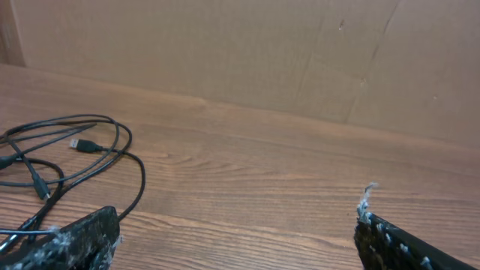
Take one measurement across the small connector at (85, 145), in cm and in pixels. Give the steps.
Real size: about 4.7 cm
Opposite edges: (70, 143), (102, 149)
Apparent size = sqrt((102 - 70)^2 + (149 - 143)^2) = 33 px
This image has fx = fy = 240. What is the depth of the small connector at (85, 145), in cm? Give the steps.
Depth = focal length * real size / apparent size = 240 * 4.7 / 33 = 34.2 cm
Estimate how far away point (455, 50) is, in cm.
55.5
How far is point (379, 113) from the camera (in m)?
0.631
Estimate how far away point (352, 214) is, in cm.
35.4
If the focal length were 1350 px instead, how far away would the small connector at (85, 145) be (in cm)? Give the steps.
Depth = focal length * real size / apparent size = 1350 * 4.7 / 33 = 192.3 cm
